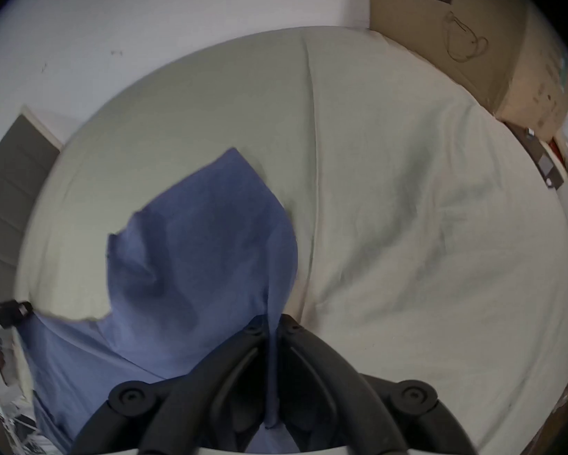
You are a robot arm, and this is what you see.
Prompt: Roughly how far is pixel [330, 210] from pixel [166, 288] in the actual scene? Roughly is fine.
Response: 14 cm

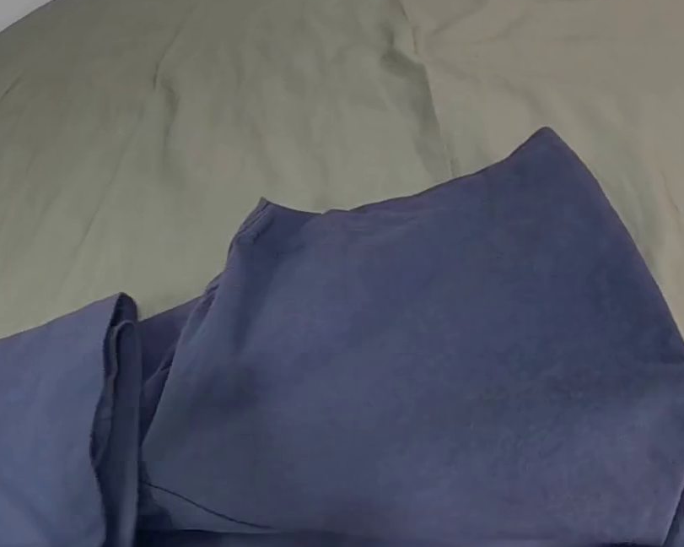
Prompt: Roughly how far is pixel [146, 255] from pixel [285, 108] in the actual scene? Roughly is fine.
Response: 14 cm

